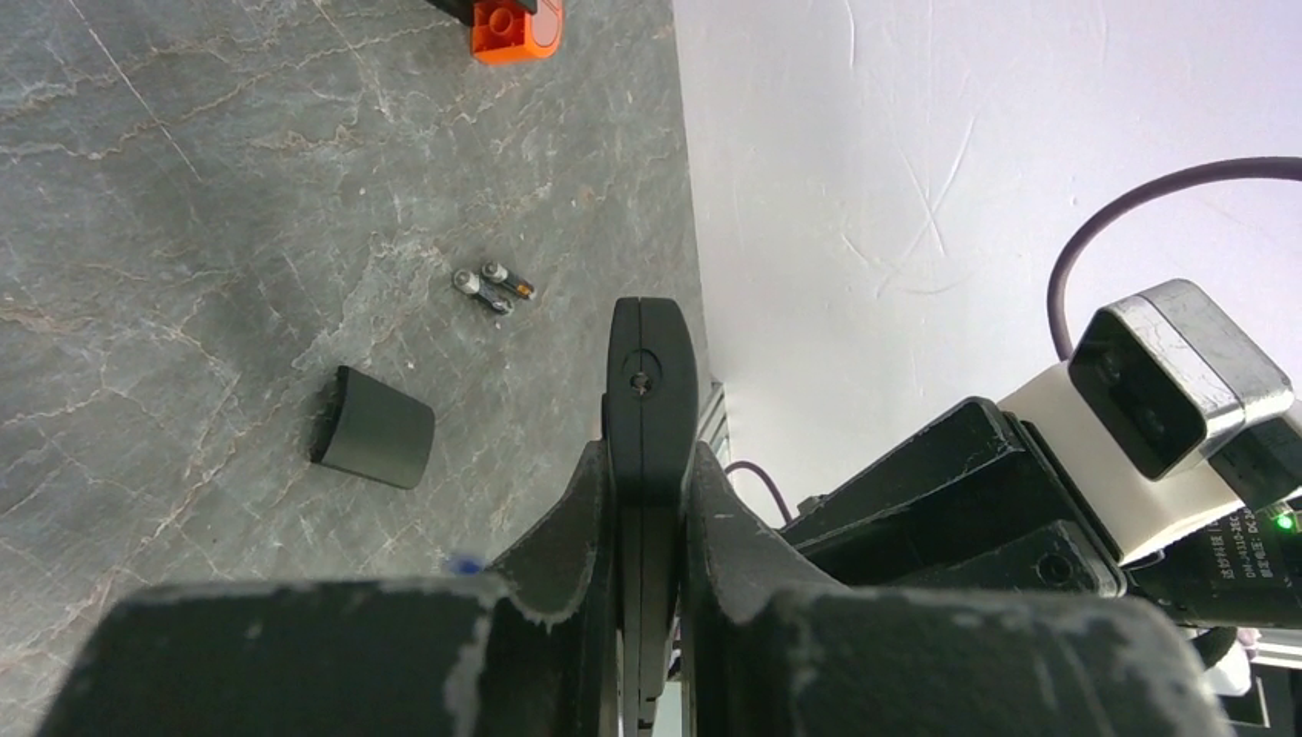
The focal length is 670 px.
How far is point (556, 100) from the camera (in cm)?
41.6
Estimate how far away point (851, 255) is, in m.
0.708
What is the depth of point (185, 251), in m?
0.199
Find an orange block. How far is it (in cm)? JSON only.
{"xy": [518, 34], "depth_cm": 32.4}
